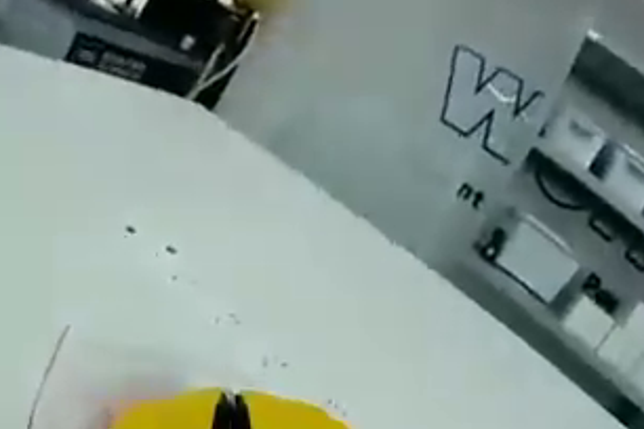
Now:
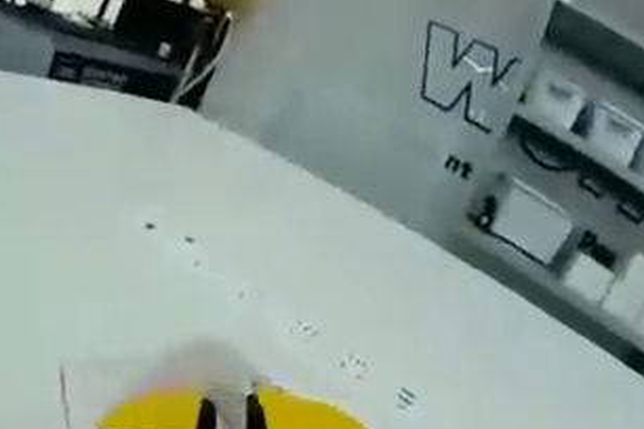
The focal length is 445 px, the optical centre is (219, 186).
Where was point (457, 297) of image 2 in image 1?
[456, 336]
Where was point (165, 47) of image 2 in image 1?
[188, 40]
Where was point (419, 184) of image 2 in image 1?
[429, 209]
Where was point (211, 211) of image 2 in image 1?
[205, 218]
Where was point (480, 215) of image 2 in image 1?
[487, 246]
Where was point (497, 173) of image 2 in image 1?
[509, 206]
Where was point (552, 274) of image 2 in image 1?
[552, 314]
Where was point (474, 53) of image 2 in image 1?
[498, 81]
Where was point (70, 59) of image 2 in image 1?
[91, 43]
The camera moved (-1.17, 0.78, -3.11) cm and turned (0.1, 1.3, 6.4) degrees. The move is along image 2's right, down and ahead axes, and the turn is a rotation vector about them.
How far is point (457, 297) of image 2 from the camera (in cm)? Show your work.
Match in image 1: (456, 336)
Lens distortion: too large to triangulate
Depth ≈ 51.4 cm
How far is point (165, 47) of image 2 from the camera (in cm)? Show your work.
Match in image 1: (188, 40)
Lens distortion: too large to triangulate
Depth ≈ 262.3 cm
